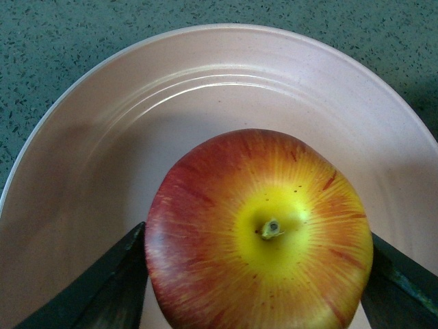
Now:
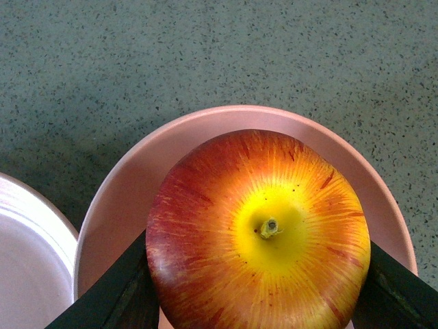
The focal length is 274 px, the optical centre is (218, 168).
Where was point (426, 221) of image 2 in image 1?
out of view
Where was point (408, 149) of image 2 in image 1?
out of view
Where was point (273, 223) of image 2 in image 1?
moved
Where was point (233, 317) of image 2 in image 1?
moved
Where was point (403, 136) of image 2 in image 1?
out of view
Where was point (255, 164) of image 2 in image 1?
moved
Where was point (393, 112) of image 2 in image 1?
out of view
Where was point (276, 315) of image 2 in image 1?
moved
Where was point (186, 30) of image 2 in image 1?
out of view
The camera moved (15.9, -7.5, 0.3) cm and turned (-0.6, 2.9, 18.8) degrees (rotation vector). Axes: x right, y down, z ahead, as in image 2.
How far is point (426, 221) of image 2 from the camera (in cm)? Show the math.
Same point in image 1: out of view, so can't triangulate
Estimated depth ≈ 16.8 cm
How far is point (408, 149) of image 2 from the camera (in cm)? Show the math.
Same point in image 1: out of view, so can't triangulate
Estimated depth ≈ 18.0 cm
